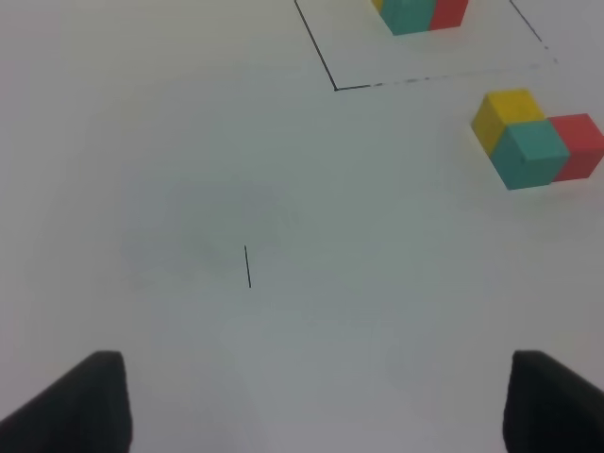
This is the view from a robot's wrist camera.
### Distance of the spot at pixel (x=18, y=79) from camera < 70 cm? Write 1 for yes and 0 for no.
1

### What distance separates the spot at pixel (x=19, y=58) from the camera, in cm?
52.9 cm.

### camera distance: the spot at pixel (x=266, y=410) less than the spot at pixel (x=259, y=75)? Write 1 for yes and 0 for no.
1

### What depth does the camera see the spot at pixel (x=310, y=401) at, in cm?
36.3 cm.

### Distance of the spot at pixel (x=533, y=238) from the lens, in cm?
45.3 cm.

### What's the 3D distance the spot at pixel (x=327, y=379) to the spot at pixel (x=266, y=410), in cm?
4.4 cm.

